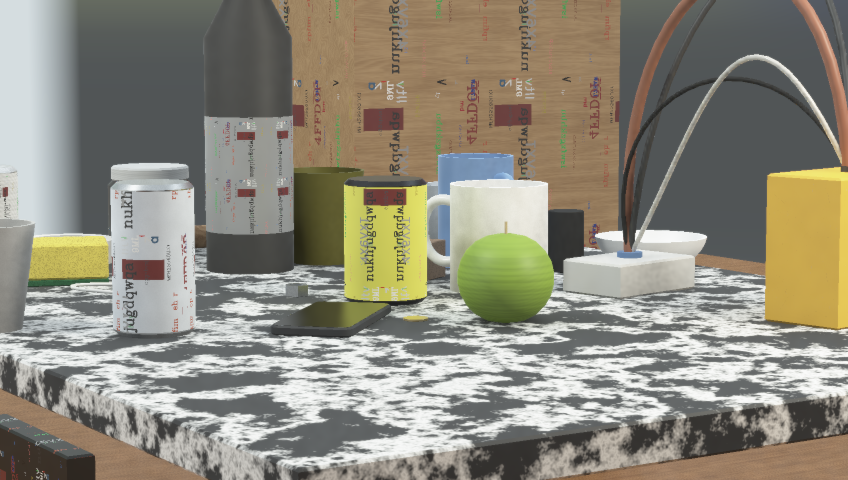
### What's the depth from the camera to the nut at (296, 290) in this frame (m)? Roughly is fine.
1.8

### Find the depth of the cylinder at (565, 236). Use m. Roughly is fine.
2.0

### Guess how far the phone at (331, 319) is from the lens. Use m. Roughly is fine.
1.6

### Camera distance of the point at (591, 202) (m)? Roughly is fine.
4.4

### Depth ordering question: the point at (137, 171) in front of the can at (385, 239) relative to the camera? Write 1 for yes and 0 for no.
0

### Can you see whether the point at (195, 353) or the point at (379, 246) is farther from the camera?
point at (379, 246)

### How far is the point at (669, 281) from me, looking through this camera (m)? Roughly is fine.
1.8

